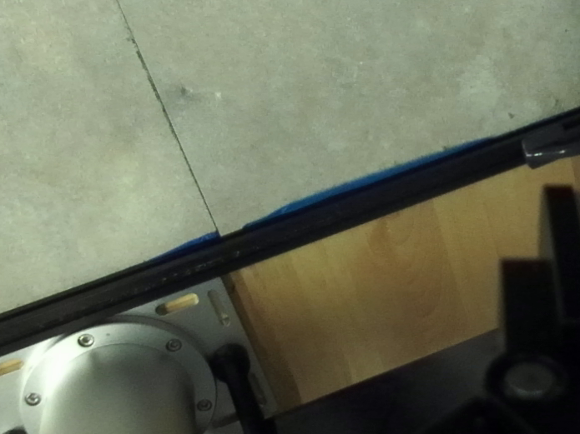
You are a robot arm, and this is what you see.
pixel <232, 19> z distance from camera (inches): 21.8
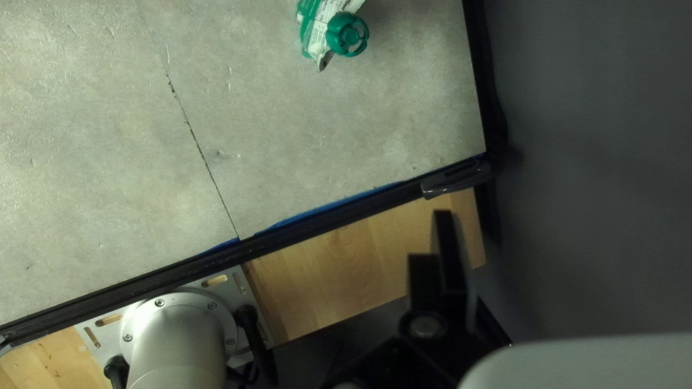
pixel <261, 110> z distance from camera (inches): 21.9
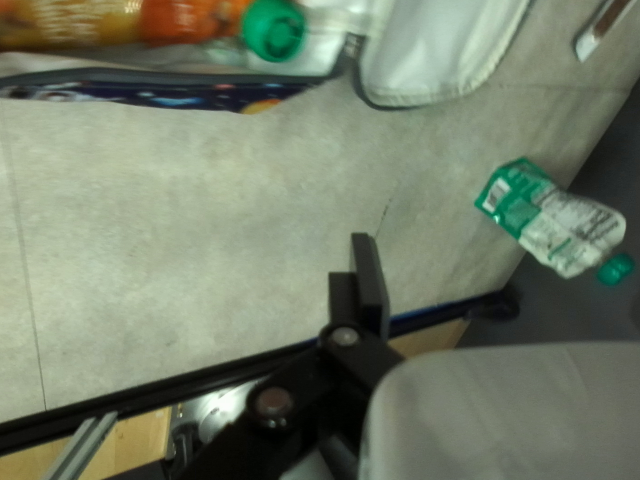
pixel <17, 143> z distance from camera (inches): 10.2
